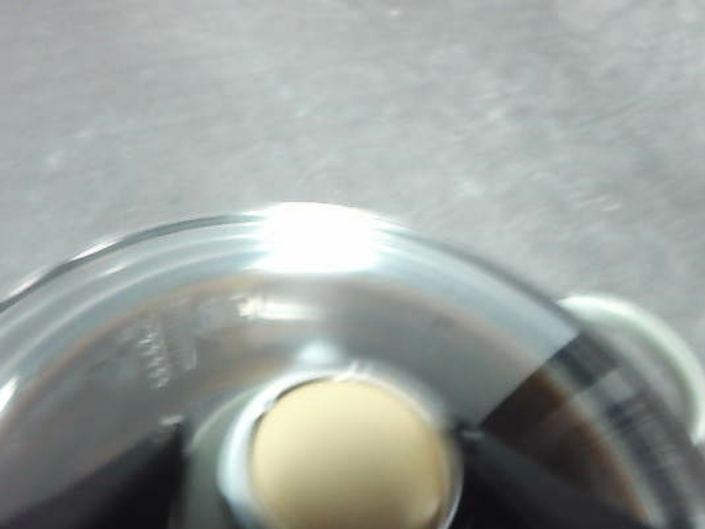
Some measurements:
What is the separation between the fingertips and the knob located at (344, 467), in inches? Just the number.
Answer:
0.8
